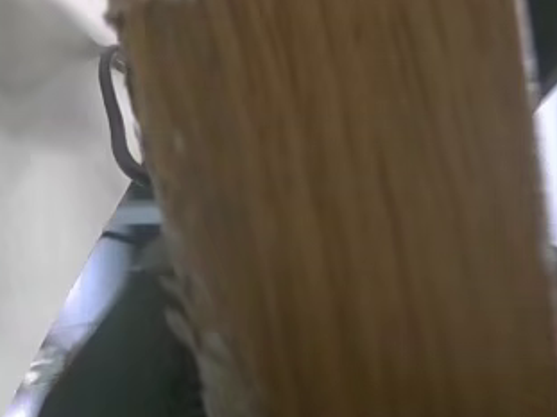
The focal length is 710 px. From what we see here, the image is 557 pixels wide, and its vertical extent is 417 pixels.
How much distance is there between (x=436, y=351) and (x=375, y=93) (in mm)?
23

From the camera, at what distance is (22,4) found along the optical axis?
0.782 feet

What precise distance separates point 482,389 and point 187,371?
0.090 feet

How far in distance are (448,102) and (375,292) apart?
0.02 metres

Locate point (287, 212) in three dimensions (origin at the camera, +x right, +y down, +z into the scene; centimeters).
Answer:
(0.1, 0.0, 6.1)

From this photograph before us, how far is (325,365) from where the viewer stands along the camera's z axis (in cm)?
6.2

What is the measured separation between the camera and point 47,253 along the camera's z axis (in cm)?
25.8

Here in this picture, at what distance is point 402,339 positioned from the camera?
0.06m

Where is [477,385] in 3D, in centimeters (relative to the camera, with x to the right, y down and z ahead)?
(1.7, 1.5, 6.2)

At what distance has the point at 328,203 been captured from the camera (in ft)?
0.20

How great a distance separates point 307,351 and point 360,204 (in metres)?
0.01

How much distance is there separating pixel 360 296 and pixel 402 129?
0.01 metres

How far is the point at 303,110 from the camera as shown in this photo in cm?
6.0

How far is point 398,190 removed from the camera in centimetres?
6.0

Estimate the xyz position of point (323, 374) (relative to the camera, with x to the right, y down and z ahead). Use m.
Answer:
(0.004, 0.015, 0.062)

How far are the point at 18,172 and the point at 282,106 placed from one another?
199mm

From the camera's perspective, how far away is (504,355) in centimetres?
6.1

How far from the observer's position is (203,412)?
69mm
